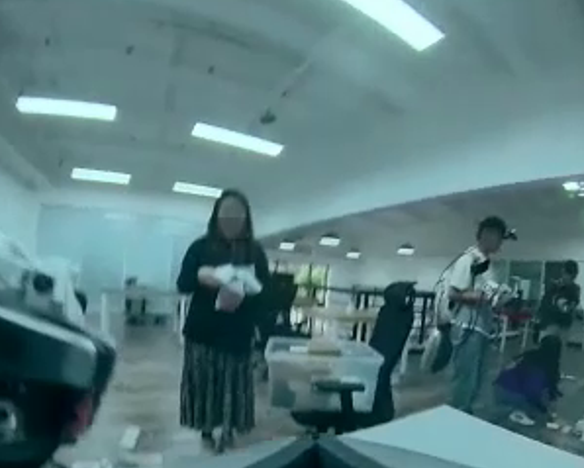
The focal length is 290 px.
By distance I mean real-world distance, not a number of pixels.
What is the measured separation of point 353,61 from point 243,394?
3477 millimetres

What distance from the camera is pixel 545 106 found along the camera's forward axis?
215.0cm

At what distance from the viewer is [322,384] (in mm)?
1269

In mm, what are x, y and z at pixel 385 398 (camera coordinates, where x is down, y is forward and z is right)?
(868, 1360, 497)

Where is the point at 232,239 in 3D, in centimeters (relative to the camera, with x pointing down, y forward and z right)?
(2.8, 159.5, -32.3)

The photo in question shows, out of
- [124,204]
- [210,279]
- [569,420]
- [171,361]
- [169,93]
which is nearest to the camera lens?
[210,279]

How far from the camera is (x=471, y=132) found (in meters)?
2.88

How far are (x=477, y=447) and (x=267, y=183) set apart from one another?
5.88m

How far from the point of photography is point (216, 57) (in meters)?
3.56

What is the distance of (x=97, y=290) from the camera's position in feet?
19.45

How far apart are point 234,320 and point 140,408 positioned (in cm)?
148.7

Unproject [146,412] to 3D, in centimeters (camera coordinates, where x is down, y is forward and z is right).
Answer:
(139.6, 199.3, -122.4)

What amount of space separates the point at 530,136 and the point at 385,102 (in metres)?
2.01

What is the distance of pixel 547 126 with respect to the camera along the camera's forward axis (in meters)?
2.13

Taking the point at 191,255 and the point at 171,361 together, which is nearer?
the point at 191,255

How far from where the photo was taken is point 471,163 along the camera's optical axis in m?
2.84

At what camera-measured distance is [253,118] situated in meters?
5.02

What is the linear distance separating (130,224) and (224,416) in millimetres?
5837

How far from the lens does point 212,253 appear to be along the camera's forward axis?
1.55 metres

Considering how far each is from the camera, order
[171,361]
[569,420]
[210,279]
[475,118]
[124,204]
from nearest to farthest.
[210,279] < [569,420] < [475,118] < [171,361] < [124,204]

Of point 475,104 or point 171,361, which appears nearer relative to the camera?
point 475,104

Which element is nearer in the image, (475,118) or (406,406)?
(406,406)

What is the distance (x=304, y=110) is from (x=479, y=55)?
252.5cm
